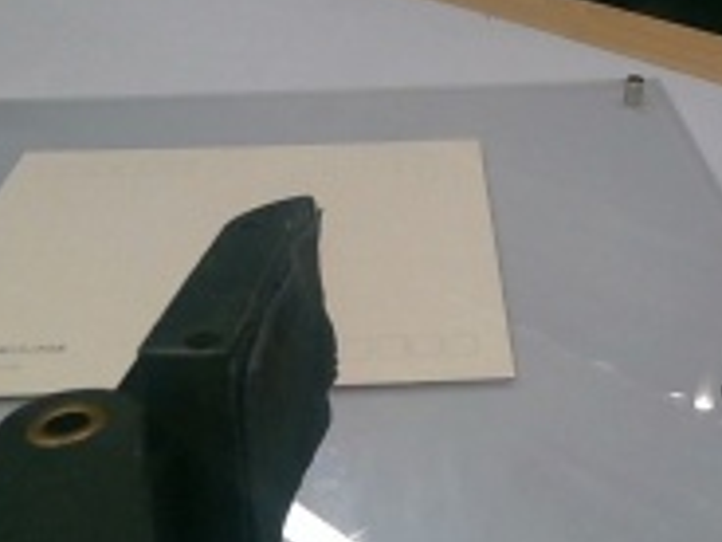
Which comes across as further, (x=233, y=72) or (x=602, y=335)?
(x=233, y=72)

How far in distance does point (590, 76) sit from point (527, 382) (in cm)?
20.2

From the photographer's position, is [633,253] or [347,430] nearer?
[347,430]

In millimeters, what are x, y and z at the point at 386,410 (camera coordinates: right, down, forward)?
(8, 38, 237)

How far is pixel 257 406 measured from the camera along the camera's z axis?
76 mm

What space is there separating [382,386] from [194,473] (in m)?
0.172

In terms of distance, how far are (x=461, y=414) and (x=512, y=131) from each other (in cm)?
15.7

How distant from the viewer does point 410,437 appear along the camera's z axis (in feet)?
0.754

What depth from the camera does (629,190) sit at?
31.4cm

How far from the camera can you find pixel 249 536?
75 mm

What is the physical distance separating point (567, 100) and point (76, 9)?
280 millimetres

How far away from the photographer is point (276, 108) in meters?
0.376

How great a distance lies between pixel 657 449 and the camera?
0.724 feet

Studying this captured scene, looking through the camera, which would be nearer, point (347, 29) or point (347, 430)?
point (347, 430)

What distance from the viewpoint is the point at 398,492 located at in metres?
0.217

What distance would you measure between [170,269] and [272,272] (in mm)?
214

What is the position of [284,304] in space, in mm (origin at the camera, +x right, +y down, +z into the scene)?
(-7, 3, 84)

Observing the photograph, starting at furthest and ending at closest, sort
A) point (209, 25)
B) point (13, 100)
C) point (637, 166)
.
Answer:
point (209, 25) > point (13, 100) > point (637, 166)

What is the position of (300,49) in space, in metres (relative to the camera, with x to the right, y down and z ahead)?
(-0.030, -0.111, 0.426)

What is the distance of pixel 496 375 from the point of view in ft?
0.802

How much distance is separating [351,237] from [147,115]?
0.130m

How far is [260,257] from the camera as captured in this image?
0.087 meters

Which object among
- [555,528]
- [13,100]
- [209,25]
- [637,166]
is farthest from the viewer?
[209,25]
